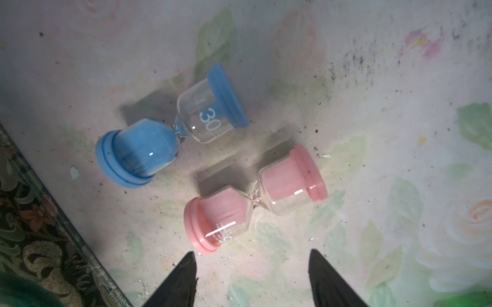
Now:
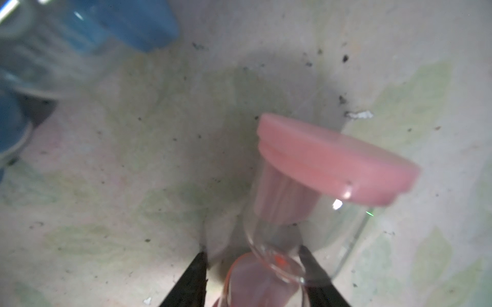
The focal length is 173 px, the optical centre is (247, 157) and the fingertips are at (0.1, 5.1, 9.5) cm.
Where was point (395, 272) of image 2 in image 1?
[349, 249]
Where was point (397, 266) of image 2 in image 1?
[350, 244]
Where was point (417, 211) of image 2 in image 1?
[358, 209]
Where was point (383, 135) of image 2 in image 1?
[336, 166]
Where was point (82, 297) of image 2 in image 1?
[163, 246]
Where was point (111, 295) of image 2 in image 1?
[179, 246]
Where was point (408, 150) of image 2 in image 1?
[349, 175]
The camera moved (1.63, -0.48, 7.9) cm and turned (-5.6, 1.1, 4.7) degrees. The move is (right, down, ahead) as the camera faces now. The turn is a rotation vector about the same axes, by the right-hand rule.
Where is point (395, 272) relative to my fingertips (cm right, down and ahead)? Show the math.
Match in image 1: (349, 249)
Lens distortion: small, but non-square pixels can throw off triangulation
Estimated depth: about 10.3 cm
Right of the camera: about 8.9 cm
Down from the camera: about 6.4 cm
Offset = (right, down, depth) - fingertips = (8.9, 6.4, 10.3) - (0.1, 5.1, 9.5) = (8.8, 1.3, 0.8) cm
Would the fingertips close on that exact spot? no
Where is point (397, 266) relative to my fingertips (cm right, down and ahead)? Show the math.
Match in image 1: (350, 244)
Lens distortion: small
Without the rotation = (350, 244) rotated by (5.6, -1.1, -4.7) degrees = (347, 215)
Parallax in y = 215 - 266 = -51 px
Pixels from centre = 215 - 157 = 58 px
Depth = (focal length * move down - pixels from centre * move ahead) / parallax = (173 * (-0.48) - 58 * 7.9) / (-51) = (-83.04 - 458.2) / (-51) = -541.24 / (-51) = 10.6 cm
Right of the camera: about 9.2 cm
Down from the camera: about 6.2 cm
Offset = (right, down, depth) - fingertips = (9.2, 6.2, 10.6) - (0.1, 5.1, 9.5) = (9.1, 1.1, 1.1) cm
Would the fingertips close on that exact spot? no
